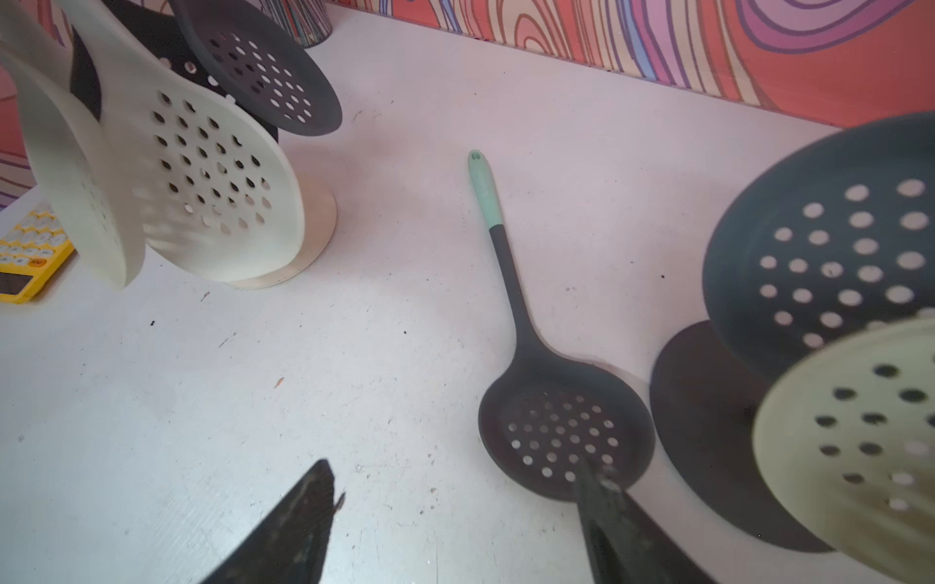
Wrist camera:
Input: I need the approach-axis distance from the fingertips to the skimmer seen at (511, 283). Use centimetres.
Output: 20.1
Input: how far is the skimmer seen at (511, 283) off the gripper centerline, left or right? Use centimetres. Use signs: + is right.
Output: +5.1
